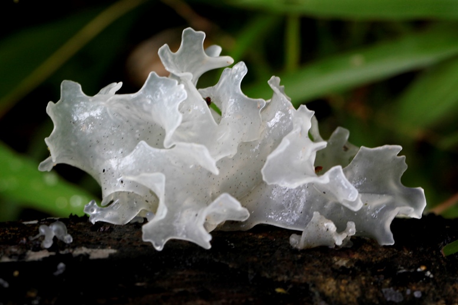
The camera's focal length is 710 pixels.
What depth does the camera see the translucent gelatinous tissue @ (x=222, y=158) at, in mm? 119 mm
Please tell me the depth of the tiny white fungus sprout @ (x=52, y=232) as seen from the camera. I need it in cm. 11.2 cm
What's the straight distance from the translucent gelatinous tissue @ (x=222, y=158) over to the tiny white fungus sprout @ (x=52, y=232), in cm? 3.0 cm
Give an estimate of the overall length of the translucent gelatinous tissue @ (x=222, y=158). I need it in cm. 6.4 cm
